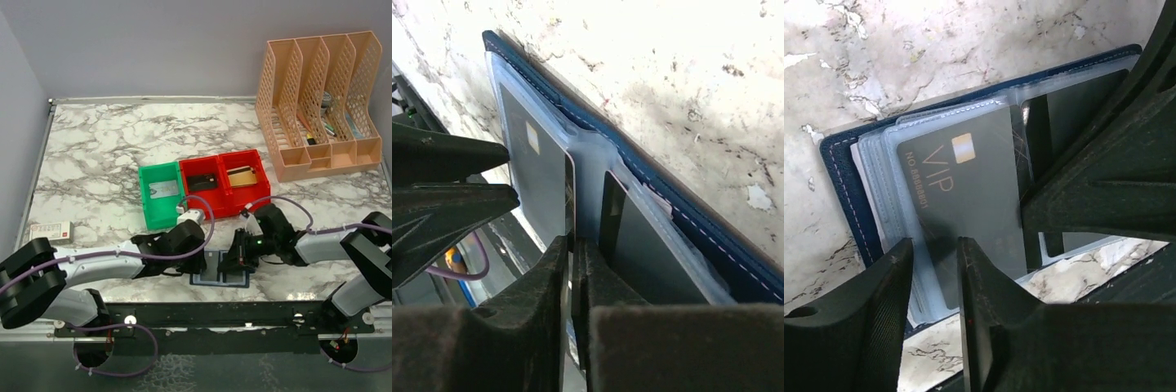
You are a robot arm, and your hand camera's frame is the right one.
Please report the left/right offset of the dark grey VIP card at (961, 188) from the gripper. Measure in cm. 1.1 centimeters to the right
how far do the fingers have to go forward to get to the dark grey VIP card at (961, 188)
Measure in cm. 1.8 centimeters
